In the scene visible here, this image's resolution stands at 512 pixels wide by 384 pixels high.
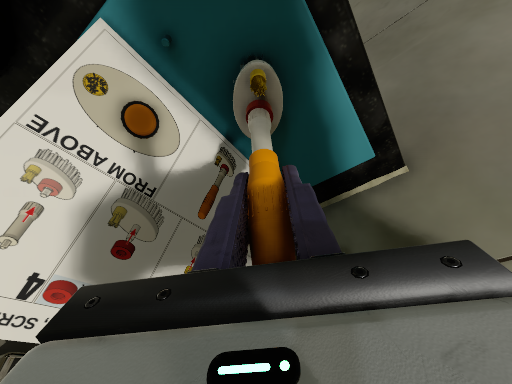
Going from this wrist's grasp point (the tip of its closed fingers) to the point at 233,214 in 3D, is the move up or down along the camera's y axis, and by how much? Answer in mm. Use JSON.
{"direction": "down", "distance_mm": 21}

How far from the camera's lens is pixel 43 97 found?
0.18 meters

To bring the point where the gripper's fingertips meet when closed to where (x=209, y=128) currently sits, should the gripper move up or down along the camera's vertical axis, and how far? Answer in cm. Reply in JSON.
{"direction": "up", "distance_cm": 6.8}

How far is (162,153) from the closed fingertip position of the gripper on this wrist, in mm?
120

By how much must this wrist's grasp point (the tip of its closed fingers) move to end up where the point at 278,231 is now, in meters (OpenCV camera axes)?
(0.003, 0.031, -0.069)

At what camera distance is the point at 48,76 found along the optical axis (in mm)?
187

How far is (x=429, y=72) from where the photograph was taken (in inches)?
18.22

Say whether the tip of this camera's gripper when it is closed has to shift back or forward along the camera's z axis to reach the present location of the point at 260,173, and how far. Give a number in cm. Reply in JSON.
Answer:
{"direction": "back", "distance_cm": 3.6}

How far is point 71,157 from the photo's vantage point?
19.8cm

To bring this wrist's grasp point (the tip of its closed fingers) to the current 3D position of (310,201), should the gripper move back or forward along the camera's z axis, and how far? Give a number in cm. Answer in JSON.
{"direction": "back", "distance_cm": 7.3}

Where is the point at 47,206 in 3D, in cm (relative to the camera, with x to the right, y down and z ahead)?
(-16.1, 1.1, 18.7)

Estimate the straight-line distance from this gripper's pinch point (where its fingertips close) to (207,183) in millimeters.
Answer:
109

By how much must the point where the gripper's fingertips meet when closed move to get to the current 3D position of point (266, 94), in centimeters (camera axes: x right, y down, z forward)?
(0.1, -8.8, 3.2)

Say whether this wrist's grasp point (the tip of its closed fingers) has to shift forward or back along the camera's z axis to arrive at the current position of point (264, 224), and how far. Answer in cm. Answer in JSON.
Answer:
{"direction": "back", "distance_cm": 6.5}

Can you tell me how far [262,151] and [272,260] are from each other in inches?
3.64

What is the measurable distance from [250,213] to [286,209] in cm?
2.3

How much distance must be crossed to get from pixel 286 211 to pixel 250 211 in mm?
23

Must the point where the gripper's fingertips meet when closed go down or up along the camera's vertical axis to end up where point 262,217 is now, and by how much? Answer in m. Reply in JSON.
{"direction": "down", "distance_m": 0.024}

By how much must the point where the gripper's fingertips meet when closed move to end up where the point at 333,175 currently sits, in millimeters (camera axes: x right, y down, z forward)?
(112, -17, 173)

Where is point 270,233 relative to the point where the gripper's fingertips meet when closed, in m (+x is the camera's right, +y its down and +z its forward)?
(-0.001, 0.032, -0.070)
